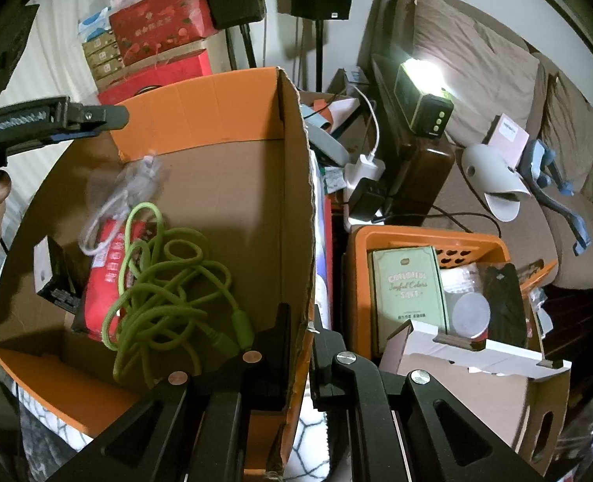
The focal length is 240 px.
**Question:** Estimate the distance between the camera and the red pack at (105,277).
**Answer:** About 13.5 cm

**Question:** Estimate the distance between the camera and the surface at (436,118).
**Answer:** About 29.2 cm

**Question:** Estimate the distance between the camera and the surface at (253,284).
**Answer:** About 18.1 cm

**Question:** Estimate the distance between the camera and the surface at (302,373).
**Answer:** About 7.6 cm

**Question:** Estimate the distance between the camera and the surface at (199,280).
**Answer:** About 18.1 cm

